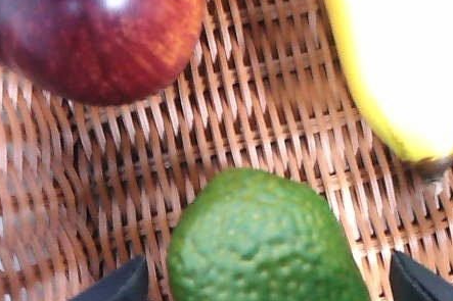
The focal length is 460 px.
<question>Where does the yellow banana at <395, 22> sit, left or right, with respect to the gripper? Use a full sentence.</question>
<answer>The yellow banana at <395, 22> is positioned to the gripper's right.</answer>
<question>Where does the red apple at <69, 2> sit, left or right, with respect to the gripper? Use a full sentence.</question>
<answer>The red apple at <69, 2> is positioned to the gripper's left.</answer>
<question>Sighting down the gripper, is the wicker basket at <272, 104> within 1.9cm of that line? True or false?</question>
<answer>false</answer>
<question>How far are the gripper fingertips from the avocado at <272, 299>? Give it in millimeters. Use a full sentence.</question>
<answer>The avocado at <272, 299> sits 14mm from the gripper's fingertips.</answer>
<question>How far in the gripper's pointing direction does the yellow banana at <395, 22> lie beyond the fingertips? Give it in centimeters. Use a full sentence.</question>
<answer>In the gripper's forward direction, the gap from the tips to the yellow banana at <395, 22> measures 3.3cm.</answer>
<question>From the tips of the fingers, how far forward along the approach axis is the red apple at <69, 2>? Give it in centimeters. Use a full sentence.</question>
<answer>Looking down the gripper's axis, the fingertips are behind the red apple at <69, 2> by 1.1cm.</answer>
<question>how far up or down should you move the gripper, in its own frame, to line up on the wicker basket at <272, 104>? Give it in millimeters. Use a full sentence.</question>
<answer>The up/down offset of the wicker basket at <272, 104> from the tool axis, in the gripper's own frame, is 29mm up.</answer>
